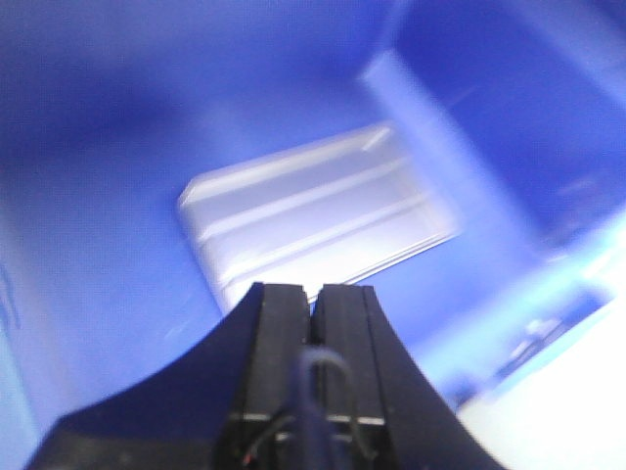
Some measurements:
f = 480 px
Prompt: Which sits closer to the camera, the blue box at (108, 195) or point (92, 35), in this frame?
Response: point (92, 35)

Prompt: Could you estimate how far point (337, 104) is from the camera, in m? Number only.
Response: 0.525

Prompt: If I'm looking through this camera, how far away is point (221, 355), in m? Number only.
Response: 0.083

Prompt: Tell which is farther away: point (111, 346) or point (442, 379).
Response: point (111, 346)

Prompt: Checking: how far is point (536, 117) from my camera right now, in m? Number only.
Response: 0.439

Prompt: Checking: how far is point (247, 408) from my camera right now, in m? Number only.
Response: 0.074

